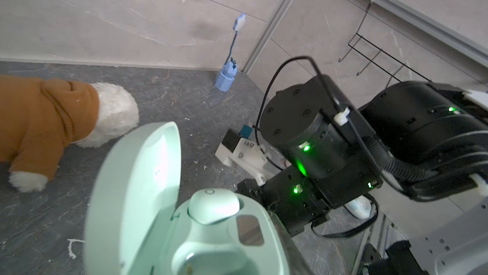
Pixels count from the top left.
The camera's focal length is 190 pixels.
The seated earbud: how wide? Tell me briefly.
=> Probably around 1.4 cm.
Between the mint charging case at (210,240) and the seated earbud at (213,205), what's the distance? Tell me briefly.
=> My estimate is 1.3 cm.
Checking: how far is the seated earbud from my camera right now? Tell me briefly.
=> The depth is 7.7 cm.
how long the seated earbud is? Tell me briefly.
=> It's about 2.1 cm long.
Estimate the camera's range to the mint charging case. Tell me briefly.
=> 6.6 cm or so.
